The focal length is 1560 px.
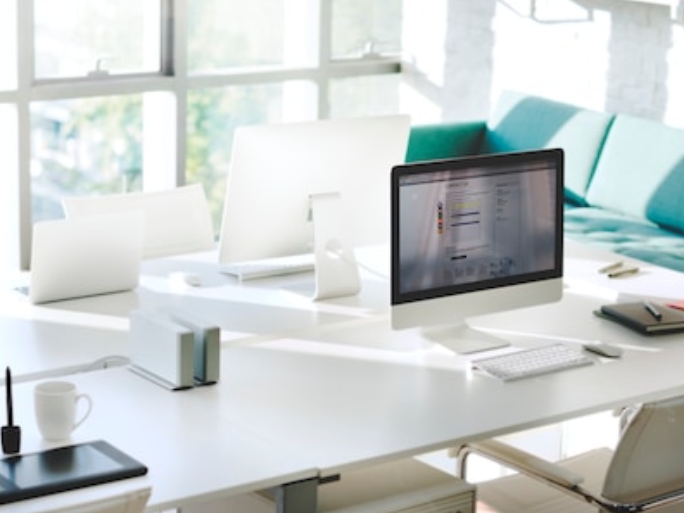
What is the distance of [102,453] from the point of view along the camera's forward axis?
120 inches

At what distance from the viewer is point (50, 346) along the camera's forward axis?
3.75m

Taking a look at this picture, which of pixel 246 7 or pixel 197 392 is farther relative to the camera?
pixel 246 7

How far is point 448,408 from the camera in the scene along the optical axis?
11.3 ft

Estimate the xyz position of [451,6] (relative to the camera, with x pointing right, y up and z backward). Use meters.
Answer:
(0.54, 1.23, -7.70)

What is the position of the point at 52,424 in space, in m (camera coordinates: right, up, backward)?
(-0.57, -0.33, -3.11)

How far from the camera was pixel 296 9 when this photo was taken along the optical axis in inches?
296

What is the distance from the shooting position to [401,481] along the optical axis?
3.40m

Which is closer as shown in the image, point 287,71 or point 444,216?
point 444,216

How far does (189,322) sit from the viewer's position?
3.52 metres

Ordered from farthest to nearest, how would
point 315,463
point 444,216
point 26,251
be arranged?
point 26,251 → point 444,216 → point 315,463

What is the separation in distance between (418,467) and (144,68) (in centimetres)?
393

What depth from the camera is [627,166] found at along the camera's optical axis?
649cm

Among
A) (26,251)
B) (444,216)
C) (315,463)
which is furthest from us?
(26,251)

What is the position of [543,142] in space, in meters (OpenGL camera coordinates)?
(0.88, 0.50, -6.85)

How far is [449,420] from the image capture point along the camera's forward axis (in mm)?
3363

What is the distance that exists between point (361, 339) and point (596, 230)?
2588mm

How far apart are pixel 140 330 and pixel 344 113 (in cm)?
441

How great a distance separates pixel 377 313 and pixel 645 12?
10.2 feet

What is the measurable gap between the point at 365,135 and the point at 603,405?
3.78 ft

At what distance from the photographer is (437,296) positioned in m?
3.80

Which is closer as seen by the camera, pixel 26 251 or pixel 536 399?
pixel 536 399

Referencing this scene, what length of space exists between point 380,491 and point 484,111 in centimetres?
449
